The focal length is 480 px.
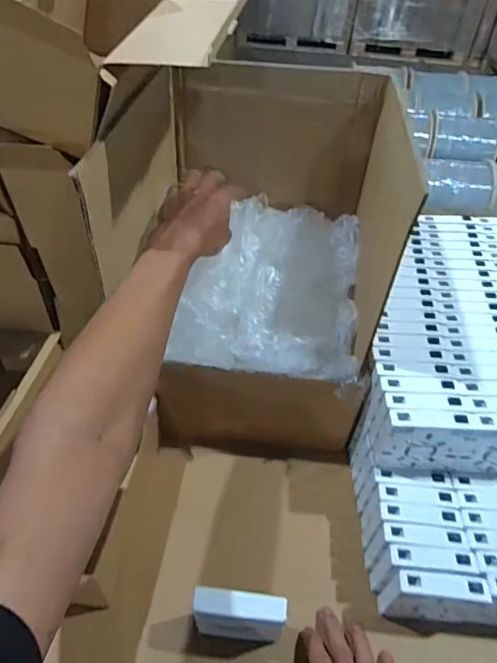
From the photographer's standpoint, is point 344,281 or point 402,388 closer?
point 402,388

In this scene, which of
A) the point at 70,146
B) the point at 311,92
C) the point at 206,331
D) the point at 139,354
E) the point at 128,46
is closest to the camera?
the point at 139,354

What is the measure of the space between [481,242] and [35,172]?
23.45 inches

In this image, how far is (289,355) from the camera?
560mm

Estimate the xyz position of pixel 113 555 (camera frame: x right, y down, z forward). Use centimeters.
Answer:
(-15.2, 25.2, 54.0)

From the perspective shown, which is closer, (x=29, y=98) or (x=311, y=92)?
(x=29, y=98)

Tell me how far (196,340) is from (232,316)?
0.058 m

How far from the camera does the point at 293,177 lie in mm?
689

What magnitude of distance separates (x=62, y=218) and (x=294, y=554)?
460 mm

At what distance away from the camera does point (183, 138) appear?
2.151ft

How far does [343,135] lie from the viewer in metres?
0.639

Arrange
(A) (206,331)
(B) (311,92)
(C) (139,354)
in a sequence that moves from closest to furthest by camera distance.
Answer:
(C) (139,354) → (A) (206,331) → (B) (311,92)

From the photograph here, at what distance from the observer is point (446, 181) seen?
2.000m

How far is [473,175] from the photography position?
6.527 ft

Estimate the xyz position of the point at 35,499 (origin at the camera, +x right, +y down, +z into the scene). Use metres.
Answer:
(-0.121, 0.096, 0.273)

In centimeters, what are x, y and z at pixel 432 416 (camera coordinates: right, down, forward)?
(18.8, 8.6, 48.9)

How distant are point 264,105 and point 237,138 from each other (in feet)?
0.182

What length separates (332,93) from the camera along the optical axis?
2.009 feet

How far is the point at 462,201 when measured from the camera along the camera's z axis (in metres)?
1.968

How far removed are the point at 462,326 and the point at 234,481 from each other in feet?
1.121

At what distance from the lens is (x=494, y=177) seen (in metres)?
1.995

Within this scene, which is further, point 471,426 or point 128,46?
point 471,426

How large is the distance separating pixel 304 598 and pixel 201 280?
374 millimetres
